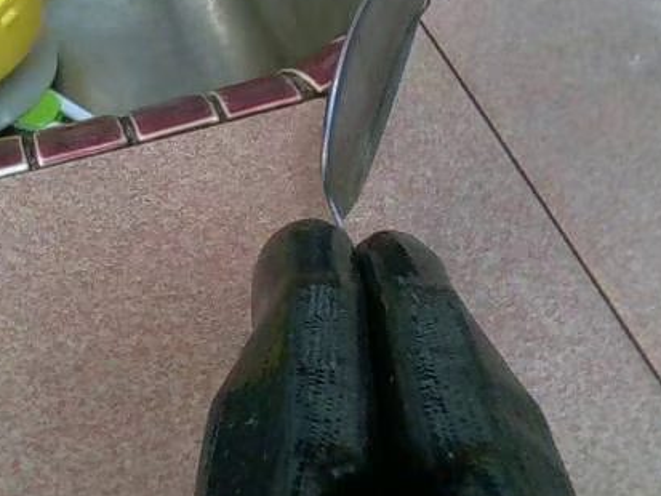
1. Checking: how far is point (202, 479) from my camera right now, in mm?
Looks like 60 millimetres.
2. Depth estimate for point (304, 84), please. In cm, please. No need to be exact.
I'd say 14 centimetres.
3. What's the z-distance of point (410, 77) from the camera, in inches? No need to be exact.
Close to 6 inches.
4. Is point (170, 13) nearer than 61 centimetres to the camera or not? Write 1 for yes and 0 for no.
1
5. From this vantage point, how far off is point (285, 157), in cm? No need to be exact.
I'd say 13 centimetres.
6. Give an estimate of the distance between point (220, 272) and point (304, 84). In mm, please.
About 51 millimetres, straight-line.
